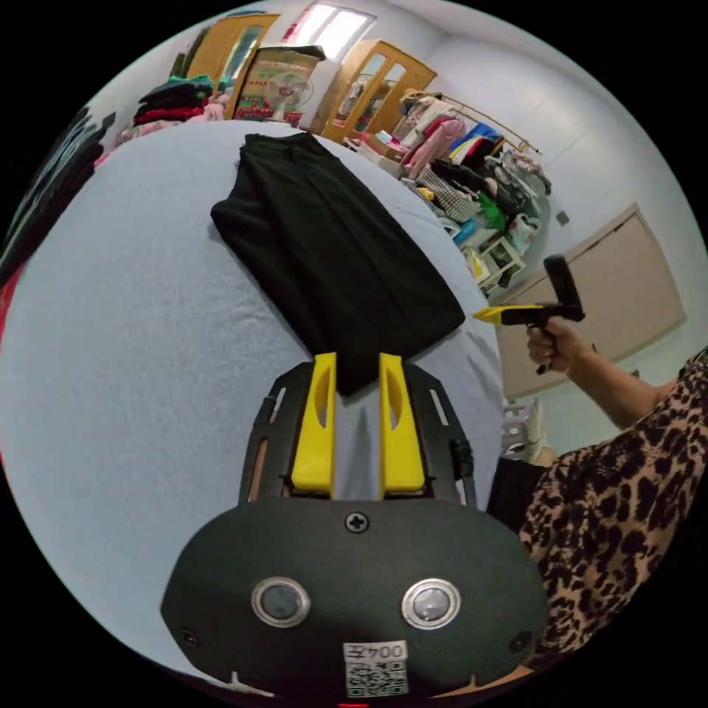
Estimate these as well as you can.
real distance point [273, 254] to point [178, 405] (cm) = 18
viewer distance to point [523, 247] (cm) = 122
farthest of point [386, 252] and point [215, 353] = point [386, 252]
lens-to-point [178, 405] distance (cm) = 12
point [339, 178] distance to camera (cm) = 33
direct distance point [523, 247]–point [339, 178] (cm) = 175
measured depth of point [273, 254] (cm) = 20
